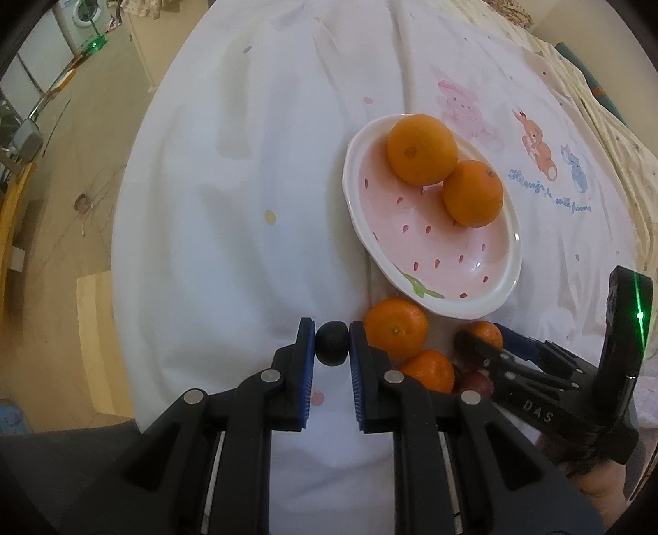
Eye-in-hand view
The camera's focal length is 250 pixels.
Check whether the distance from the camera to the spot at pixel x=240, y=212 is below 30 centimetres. yes
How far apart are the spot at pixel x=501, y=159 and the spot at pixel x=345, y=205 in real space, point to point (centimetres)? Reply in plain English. As the crow flies, the spot at pixel x=501, y=159 to the spot at pixel x=345, y=205 is 23.7 centimetres.
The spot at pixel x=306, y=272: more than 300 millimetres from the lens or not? no
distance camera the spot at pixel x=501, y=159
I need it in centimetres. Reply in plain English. The camera sees the spot at pixel x=501, y=159 at a depth of 25.1 centimetres.
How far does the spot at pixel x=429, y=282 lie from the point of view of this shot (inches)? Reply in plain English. The z-distance from the camera to the spot at pixel x=429, y=282 is 7.6 inches.
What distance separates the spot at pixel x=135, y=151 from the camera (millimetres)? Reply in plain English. The spot at pixel x=135, y=151 lies at roughly 174 millimetres from the camera.
